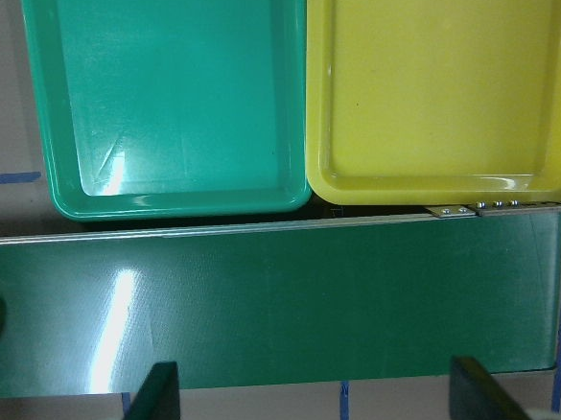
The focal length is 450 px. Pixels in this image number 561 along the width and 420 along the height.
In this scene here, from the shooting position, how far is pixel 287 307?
15.74 inches

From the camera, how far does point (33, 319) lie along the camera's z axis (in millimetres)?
402

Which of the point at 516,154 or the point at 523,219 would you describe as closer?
the point at 523,219

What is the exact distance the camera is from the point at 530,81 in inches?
16.67

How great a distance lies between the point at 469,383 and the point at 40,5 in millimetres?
447

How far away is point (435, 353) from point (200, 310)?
21.8 cm

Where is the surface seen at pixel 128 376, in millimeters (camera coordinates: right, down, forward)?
(-141, 155, 414)

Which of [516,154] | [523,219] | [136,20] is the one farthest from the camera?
[516,154]

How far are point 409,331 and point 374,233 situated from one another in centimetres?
9.9

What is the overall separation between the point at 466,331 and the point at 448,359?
0.031 m

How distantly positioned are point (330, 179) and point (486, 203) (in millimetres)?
142

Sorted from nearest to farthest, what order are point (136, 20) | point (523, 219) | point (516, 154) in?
point (523, 219), point (136, 20), point (516, 154)

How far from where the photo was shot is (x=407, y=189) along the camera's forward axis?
1.384ft

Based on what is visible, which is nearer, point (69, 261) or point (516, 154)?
point (69, 261)

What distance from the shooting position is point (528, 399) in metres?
0.500

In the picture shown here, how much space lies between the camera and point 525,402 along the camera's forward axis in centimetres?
50.1

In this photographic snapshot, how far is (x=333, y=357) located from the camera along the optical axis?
0.410 metres

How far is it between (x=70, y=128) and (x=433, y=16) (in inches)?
14.12

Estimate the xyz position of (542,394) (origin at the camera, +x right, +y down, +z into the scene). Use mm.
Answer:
(293, 207, 499)

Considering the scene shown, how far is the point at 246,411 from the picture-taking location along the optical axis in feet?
1.645

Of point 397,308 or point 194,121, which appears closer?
point 397,308

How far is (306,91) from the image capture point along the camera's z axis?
39.8 centimetres

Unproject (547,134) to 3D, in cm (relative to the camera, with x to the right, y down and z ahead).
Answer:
(25.8, -7.3, 43.1)
